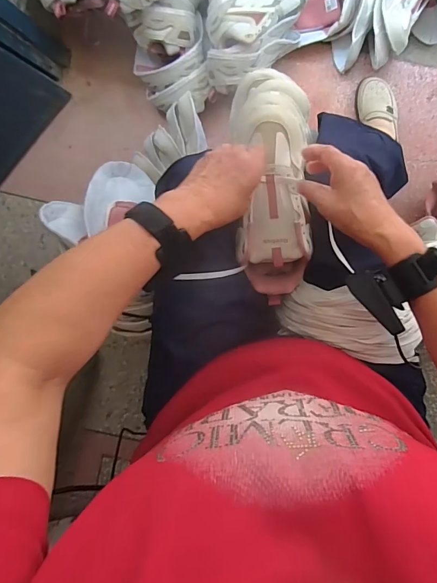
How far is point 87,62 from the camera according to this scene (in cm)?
93.1

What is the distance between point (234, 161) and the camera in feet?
1.233

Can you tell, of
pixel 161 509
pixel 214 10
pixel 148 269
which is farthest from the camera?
pixel 214 10

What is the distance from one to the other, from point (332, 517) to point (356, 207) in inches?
9.82

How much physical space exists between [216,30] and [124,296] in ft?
2.163

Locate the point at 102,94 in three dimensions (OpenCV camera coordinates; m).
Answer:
(-0.272, -0.480, 0.940)

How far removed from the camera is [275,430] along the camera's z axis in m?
0.252

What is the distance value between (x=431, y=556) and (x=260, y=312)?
0.344m

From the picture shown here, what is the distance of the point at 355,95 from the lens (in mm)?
825

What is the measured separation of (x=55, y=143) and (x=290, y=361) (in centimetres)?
86.2

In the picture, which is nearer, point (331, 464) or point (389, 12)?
point (331, 464)

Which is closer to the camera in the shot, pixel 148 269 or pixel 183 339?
pixel 148 269

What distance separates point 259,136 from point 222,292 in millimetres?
193

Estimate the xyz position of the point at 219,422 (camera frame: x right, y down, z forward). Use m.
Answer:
(0.003, 0.087, 0.275)

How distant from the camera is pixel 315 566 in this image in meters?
0.195

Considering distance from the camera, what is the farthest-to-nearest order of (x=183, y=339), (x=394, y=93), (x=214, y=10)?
(x=394, y=93)
(x=214, y=10)
(x=183, y=339)

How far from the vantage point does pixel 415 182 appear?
0.836 m

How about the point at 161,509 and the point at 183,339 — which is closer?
the point at 161,509

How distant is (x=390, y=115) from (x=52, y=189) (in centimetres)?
81.1

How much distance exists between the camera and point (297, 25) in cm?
82.0

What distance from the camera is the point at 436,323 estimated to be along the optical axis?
32.1cm

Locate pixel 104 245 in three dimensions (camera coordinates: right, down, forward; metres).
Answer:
(-0.089, -0.039, 0.324)

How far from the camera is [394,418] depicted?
361 mm
